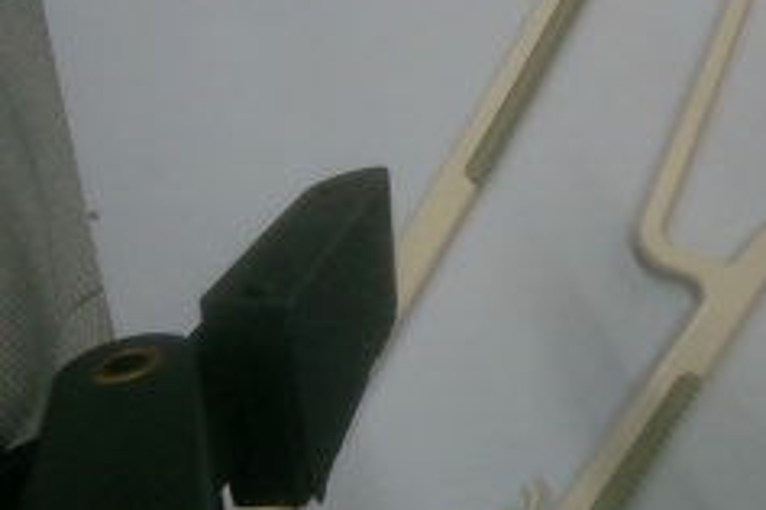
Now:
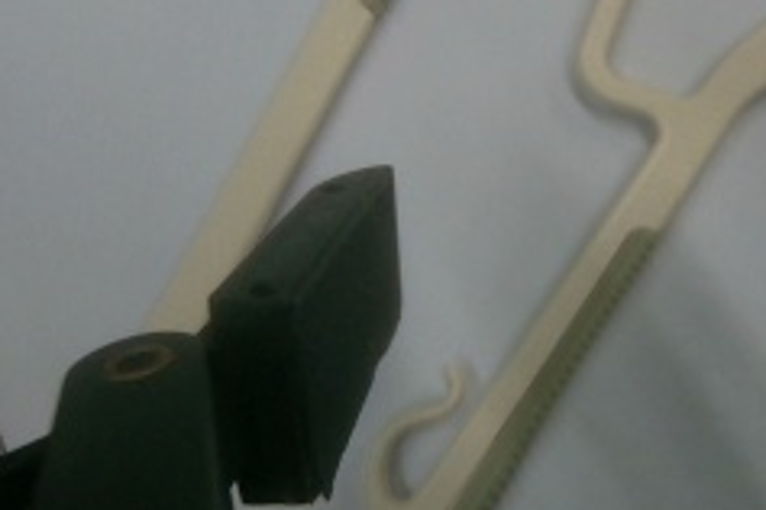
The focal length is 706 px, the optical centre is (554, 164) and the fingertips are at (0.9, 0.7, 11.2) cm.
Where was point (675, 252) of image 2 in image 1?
[717, 394]
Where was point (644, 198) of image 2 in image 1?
[691, 348]
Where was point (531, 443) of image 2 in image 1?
out of view
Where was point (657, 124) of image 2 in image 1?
[703, 286]
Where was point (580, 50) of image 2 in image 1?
[640, 222]
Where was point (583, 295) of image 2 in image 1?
[639, 428]
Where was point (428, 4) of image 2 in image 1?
[519, 179]
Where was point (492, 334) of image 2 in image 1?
[563, 457]
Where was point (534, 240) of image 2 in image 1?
[600, 379]
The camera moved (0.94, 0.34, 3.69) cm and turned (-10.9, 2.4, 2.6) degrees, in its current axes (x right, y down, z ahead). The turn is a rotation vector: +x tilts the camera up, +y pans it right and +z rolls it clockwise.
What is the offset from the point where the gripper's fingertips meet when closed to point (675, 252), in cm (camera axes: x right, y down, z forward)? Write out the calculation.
Same point in image 1: (717, 394)
Lens distortion: small
Without the rotation = (717, 394) rotated by (10.9, -2.4, -2.6) degrees = (687, 245)
Disparity in x = 687 - 675 = 12 px
Pixels from centre = 687 - 554 = 133 px
Depth = (focal length * move right - pixels from centre * move ahead) / disparity = (706 * 0.94 - 133 * 3.69) / 12 = (663.64 - 490.77) / 12 = 172.87 / 12 = 14.4 cm
Right of the camera = (x - centre x) * depth / focal length = (675 - 554) * 14.4 / 706 = 2.5 cm
Down from the camera = (y - centre y) * depth / focal length = (252 - 164) * 14.4 / 706 = 1.8 cm
From the fingertips = (right, down, depth) - fingertips = (2.5, 1.8, 14.4) - (0.9, 0.7, 11.2) = (1.6, 1.1, 3.2) cm
Between the fingers? no
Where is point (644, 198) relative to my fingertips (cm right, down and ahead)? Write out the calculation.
Same point in image 1: (691, 348)
Lens distortion: small
Without the rotation = (691, 348) rotated by (10.9, -2.4, -2.6) degrees = (662, 204)
Disparity in x = 662 - 644 = 18 px
Pixels from centre = 662 - 554 = 108 px
Depth = (focal length * move right - pixels from centre * move ahead) / disparity = (706 * 0.94 - 108 * 3.69) / 18 = (663.64 - 398.52) / 18 = 265.12 / 18 = 14.7 cm
Right of the camera = (x - centre x) * depth / focal length = (644 - 554) * 14.7 / 706 = 1.9 cm
Down from the camera = (y - centre y) * depth / focal length = (198 - 164) * 14.7 / 706 = 0.7 cm
From the fingertips = (right, down, depth) - fingertips = (1.9, 0.7, 14.7) - (0.9, 0.7, 11.2) = (1.0, 0.0, 3.5) cm
Between the fingers? no
